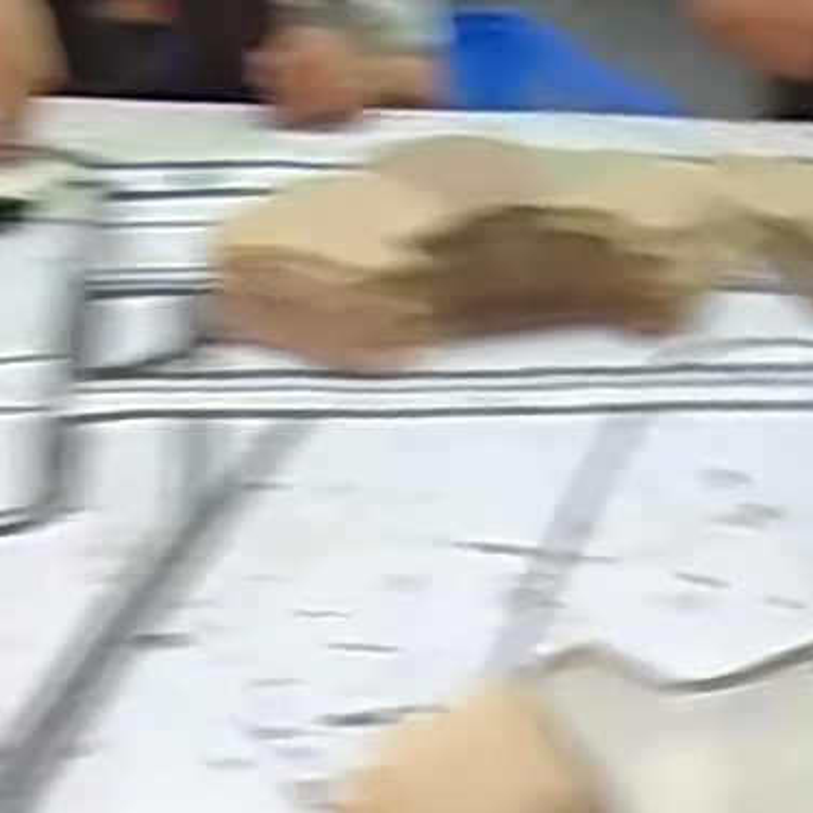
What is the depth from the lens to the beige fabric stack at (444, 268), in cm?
90.4
